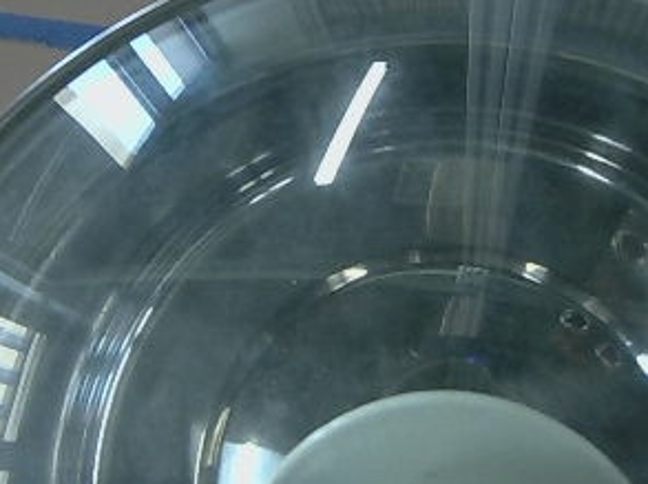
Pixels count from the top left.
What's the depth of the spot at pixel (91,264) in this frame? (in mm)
Approx. 225 mm
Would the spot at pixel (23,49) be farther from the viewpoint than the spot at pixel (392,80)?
Yes
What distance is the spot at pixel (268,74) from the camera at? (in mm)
Approx. 207 mm
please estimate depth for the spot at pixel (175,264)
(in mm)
Approx. 228 mm
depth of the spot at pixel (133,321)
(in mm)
Approx. 233 mm
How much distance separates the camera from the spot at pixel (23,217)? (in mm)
Approx. 212 mm
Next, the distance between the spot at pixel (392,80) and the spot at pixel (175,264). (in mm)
Approx. 63 mm
